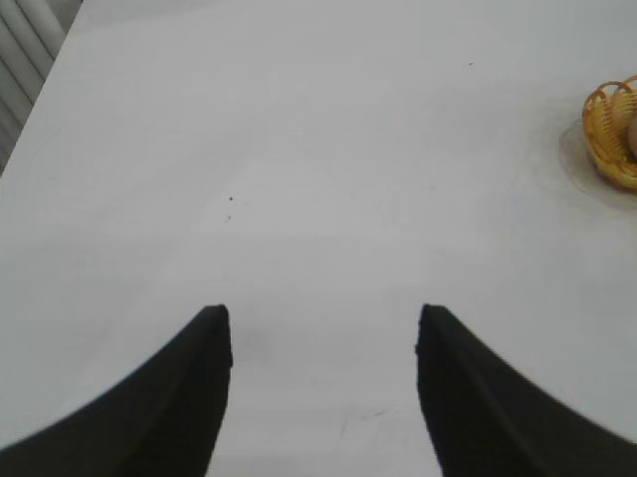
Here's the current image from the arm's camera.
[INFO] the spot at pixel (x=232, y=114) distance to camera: 490 mm
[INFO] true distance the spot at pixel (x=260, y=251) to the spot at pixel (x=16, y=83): 510 mm
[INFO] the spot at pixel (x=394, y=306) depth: 373 mm
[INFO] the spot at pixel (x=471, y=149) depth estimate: 462 mm
